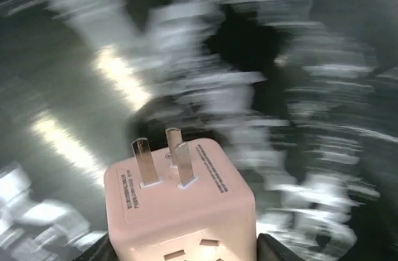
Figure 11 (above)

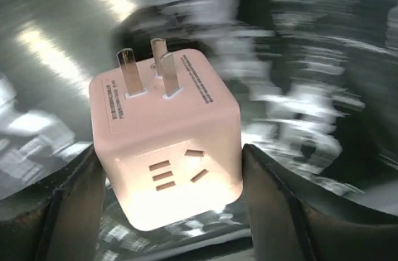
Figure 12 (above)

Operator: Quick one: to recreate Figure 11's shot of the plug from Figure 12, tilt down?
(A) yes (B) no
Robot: B
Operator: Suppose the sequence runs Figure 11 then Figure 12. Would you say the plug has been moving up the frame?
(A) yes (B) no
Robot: A
